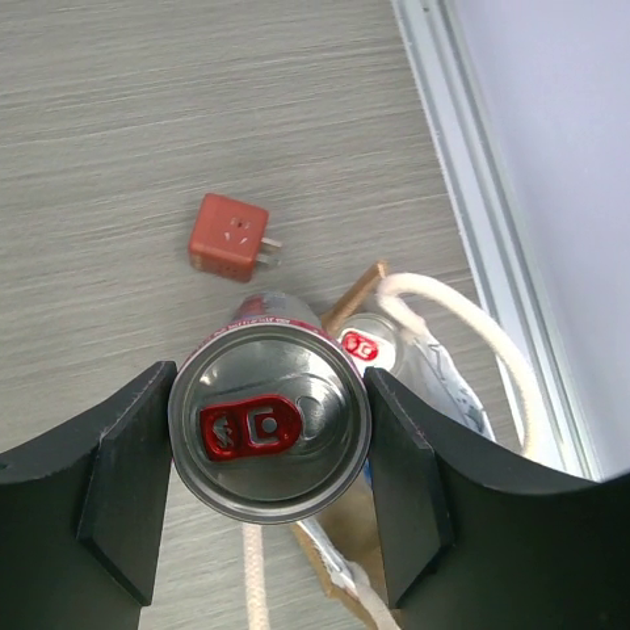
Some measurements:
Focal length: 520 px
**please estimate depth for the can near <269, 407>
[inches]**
5 in

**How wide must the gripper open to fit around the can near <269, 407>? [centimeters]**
5 cm

